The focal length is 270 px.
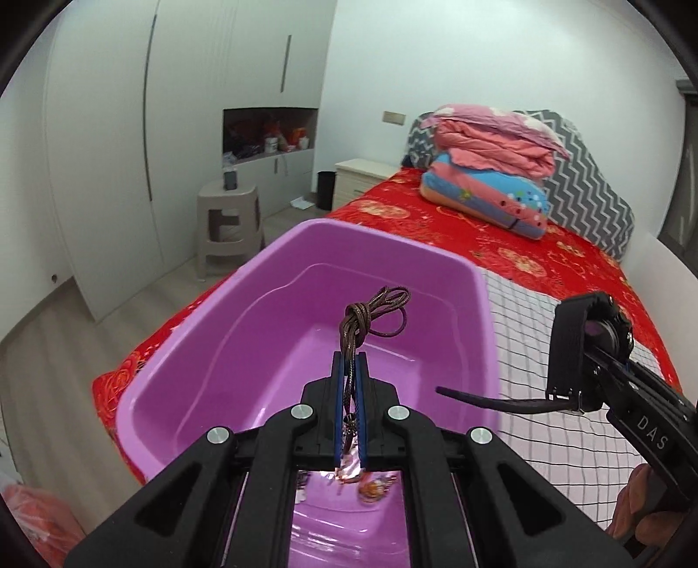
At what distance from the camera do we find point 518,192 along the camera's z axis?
93.0 centimetres

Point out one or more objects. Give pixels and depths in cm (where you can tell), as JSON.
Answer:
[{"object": "brown cord necklace", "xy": [371, 313]}, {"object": "purple tub", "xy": [458, 313], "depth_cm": 32.5}]

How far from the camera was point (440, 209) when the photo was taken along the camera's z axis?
3.608 ft

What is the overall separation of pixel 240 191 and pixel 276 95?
35.95 inches

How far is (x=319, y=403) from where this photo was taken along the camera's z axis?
3.22 inches

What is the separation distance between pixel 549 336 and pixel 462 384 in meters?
0.49

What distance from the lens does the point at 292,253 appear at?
0.33m

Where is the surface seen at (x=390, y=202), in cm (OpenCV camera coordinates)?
(17.4, -37.6, 107.0)

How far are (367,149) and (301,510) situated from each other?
2250 mm

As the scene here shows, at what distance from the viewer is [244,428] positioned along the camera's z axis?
0.29 metres

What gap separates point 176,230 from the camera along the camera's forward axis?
124.5cm

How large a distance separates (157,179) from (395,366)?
4.471 ft

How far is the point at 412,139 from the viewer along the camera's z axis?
1.61 m

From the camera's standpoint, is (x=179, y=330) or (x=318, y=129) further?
(x=318, y=129)

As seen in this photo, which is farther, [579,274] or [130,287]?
[130,287]

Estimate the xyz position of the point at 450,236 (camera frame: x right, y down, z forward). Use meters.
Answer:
(0.357, -0.198, 0.885)

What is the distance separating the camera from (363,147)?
1.97 meters

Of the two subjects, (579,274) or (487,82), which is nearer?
(579,274)
